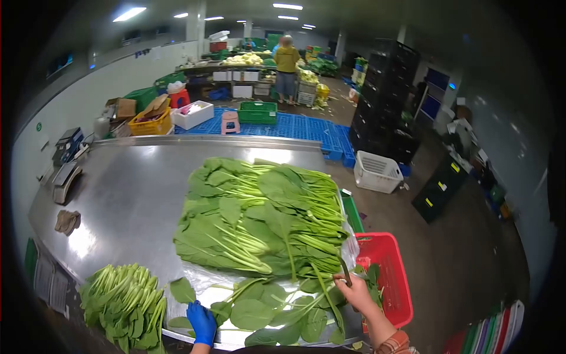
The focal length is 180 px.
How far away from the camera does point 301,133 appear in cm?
257.4

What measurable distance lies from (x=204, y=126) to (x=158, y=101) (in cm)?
86.4

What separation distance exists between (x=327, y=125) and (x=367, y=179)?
1.354 m

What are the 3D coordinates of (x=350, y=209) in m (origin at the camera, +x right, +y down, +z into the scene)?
(0.585, 0.264, 1.548)

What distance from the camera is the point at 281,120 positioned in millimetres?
2798

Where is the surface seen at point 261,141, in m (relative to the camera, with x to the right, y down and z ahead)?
(-0.156, -0.244, 1.122)

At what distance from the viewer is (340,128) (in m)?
2.825

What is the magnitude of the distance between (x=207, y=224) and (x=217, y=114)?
2.625m

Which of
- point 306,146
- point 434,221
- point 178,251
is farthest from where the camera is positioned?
point 434,221

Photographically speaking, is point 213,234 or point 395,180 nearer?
point 213,234

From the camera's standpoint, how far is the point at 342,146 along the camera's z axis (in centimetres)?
252.9

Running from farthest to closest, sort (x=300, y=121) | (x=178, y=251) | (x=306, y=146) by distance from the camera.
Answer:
(x=300, y=121)
(x=306, y=146)
(x=178, y=251)

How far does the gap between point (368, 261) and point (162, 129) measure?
269.0 cm

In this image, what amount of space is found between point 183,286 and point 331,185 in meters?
0.673

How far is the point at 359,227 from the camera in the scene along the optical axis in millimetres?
1368

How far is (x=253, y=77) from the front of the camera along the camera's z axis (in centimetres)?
351.0

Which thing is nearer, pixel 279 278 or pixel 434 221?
pixel 279 278

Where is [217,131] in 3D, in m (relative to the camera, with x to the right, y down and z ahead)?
(-0.964, -0.686, 2.366)

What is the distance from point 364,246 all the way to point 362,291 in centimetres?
111.4

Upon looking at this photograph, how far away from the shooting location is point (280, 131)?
2.494 metres

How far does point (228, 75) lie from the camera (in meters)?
3.333

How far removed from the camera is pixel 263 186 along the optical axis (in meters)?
0.569
